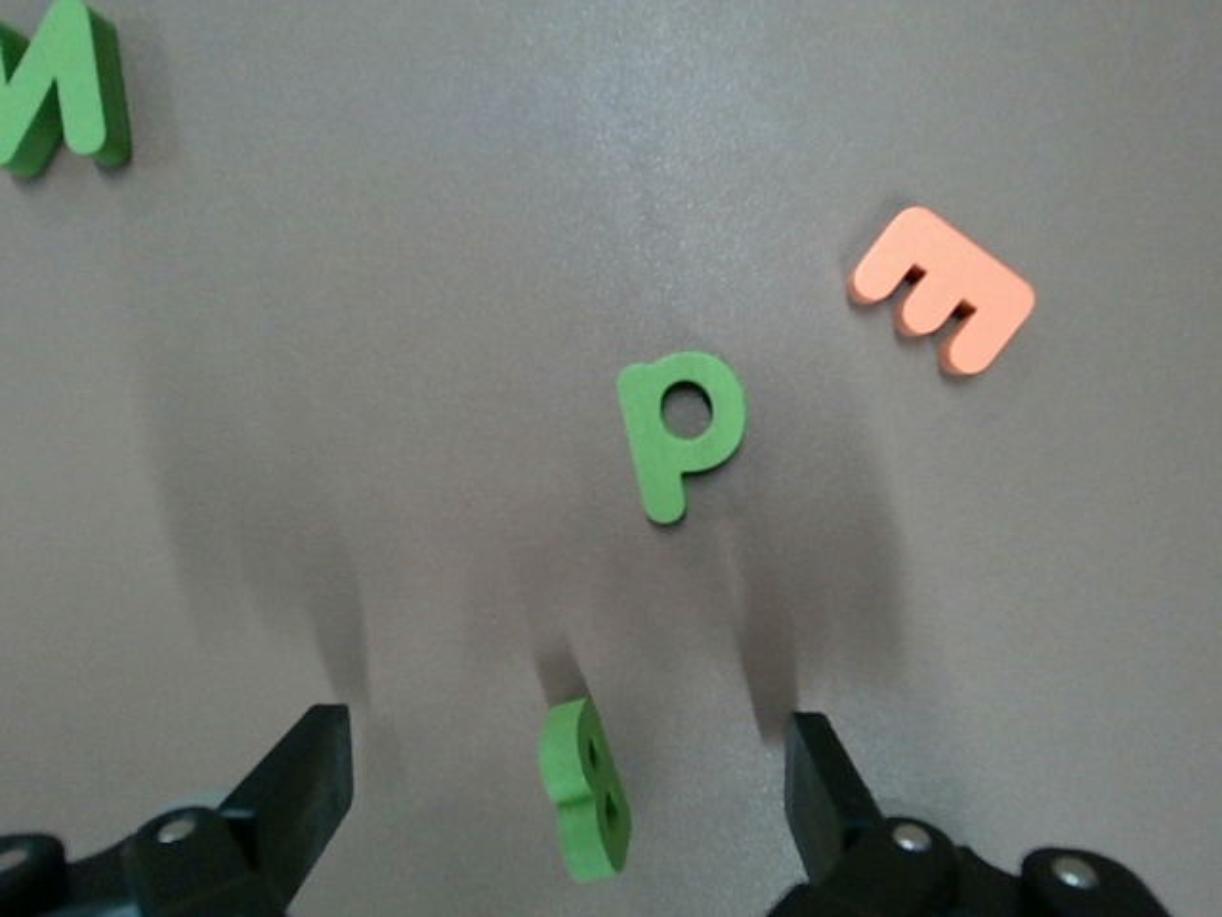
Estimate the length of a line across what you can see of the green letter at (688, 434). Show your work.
Physical size ≈ 2.4 cm
Edges: (630, 448), (746, 421)
Apparent size = √((746 - 630)² + (448 - 421)²) = 119 px
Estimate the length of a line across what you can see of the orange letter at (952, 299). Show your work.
Physical size ≈ 3.2 cm
Edges: (876, 240), (1007, 342)
Apparent size = √((1007 - 876)² + (342 - 240)²) = 166 px
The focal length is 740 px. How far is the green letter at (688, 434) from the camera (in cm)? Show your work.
Depth = focal length · physical size / apparent size = 740 · 2.4 / 119 = 14.9 cm
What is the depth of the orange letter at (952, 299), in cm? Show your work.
Depth = focal length · physical size / apparent size = 740 · 3.2 / 166 = 14.3 cm
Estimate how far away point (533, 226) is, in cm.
15.5
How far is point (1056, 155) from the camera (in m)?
0.145
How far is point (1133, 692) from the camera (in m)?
0.151
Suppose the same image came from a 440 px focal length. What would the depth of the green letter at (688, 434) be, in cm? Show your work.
Depth = focal length · physical size / apparent size = 440 · 2.4 / 119 = 8.9 cm
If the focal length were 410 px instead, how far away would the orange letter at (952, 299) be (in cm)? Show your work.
Depth = focal length · physical size / apparent size = 410 · 3.2 / 166 = 7.9 cm
